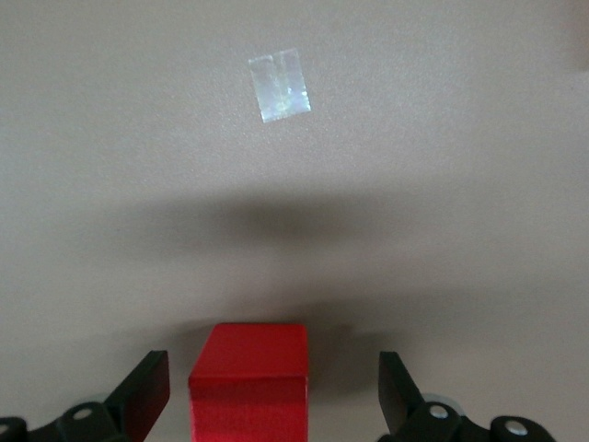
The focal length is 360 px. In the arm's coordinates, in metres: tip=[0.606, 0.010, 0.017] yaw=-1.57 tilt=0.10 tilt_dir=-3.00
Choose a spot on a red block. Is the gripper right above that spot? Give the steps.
Red block: pixel (248, 382)
Going straight down, the gripper lands at: (274, 359)
Gap right in the image ≈ -0.010 m
Gap up in the image ≈ 0.003 m
Image right, in the arm's axes = (cos(yaw), sin(yaw)) = (cos(-1.57), sin(-1.57)) = (0.001, -1.000)
Image up, in the arm's axes = (-sin(yaw), cos(yaw)) = (1.000, 0.001)
Move = gap right * image right + gap up * image up = -0.010 * (0.001, -1.000) + 0.003 * (1.000, 0.001) = (0.003, 0.010) m
Goal = tip + move = (0.606, 0.010) + (0.003, 0.010) = (0.609, 0.020) m
Length of the move = sqrt(0.003^2 + 0.010^2) = 0.010 m
Lined up (within 0.02 m)? 0.010 < 0.02, so yes
